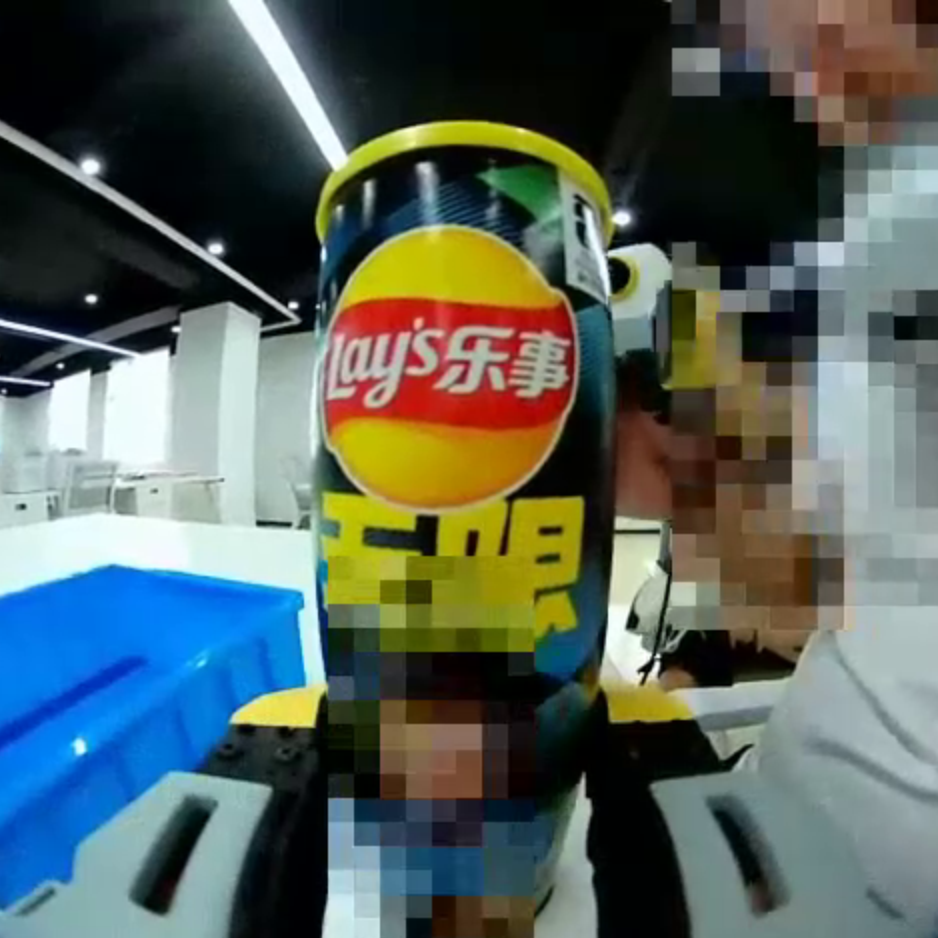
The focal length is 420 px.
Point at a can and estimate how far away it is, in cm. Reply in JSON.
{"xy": [463, 359], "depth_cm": 5.7}
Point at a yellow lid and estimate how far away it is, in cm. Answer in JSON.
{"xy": [459, 131], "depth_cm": 5.3}
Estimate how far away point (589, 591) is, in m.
0.067
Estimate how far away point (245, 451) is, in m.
3.922
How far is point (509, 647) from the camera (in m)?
0.062
